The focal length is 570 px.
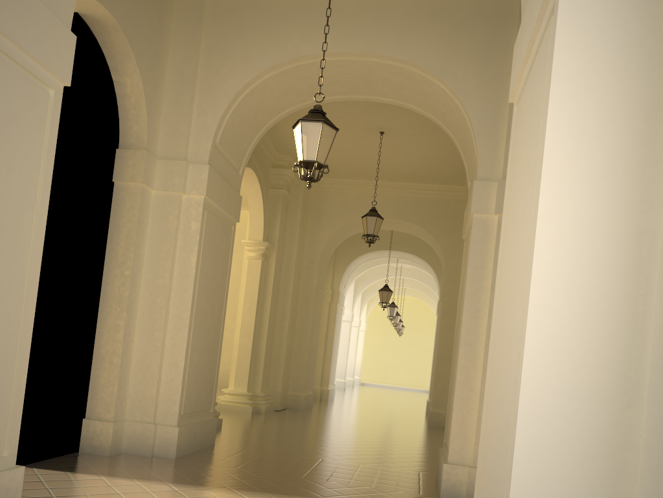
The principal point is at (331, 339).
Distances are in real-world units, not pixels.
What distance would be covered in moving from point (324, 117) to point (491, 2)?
3.30 meters

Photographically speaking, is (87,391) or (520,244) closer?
(520,244)

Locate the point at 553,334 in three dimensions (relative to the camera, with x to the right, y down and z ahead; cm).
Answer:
(104, -3, 266)

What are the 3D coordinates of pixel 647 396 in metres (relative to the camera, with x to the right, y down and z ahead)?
(1.43, 0.26, 2.57)

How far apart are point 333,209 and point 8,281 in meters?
12.6

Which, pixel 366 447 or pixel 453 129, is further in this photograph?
pixel 366 447

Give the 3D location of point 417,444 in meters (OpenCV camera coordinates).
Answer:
(1.76, 2.15, 11.62)

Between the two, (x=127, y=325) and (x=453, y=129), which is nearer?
(x=127, y=325)

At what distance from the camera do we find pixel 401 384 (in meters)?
41.4

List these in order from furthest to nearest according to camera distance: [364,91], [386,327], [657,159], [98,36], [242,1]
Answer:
[386,327] > [364,91] > [242,1] > [98,36] > [657,159]

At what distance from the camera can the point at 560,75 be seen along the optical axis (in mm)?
2715

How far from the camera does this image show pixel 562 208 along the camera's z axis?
2.69 m

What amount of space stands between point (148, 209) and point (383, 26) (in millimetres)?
3960

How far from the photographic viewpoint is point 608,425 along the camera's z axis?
261 centimetres

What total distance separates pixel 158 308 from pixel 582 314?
612 centimetres

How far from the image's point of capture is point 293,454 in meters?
8.92

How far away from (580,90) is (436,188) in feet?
43.8

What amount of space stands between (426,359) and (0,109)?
1539 inches

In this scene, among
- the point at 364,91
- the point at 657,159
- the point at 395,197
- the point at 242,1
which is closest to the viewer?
the point at 657,159

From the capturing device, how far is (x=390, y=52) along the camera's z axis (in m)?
7.44

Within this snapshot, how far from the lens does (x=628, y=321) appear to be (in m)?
2.62

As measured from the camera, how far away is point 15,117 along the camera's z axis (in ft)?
13.7

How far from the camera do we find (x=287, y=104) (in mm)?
8760
